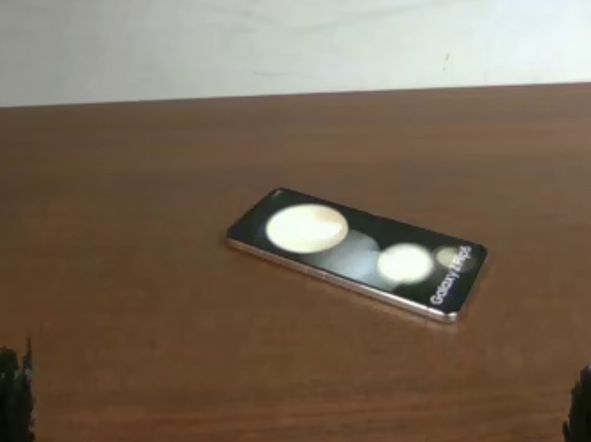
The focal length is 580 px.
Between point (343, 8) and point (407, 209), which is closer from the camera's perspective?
point (407, 209)

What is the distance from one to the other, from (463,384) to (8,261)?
1.023 ft

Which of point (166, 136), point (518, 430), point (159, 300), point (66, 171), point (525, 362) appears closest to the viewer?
point (518, 430)

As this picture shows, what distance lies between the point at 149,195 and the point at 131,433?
222 mm

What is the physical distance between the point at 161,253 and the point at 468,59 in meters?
0.379

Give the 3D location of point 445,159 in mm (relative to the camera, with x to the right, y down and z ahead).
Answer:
(127, -53, 488)

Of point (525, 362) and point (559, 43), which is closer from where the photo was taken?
point (525, 362)

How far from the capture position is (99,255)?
40.9 cm

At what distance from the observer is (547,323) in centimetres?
32.8

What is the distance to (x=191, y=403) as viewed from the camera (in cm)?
30.1

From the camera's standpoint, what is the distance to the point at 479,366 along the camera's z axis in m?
0.307

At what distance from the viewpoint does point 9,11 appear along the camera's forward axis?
22.43 inches

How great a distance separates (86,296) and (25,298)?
0.040m

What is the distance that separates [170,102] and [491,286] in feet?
1.319

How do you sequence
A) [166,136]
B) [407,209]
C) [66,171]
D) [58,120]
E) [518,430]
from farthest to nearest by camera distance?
[58,120] > [166,136] > [66,171] > [407,209] > [518,430]

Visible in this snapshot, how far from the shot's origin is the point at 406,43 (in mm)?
581

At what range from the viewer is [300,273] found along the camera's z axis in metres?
0.380

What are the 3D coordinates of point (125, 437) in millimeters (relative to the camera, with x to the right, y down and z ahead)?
(-82, 104, 287)

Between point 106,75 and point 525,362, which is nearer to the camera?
point 525,362

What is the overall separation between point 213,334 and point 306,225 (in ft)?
0.349

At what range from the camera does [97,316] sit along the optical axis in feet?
1.180

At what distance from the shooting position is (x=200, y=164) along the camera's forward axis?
0.505 m

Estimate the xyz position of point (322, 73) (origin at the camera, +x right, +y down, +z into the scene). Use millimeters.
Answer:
(28, -155, 603)
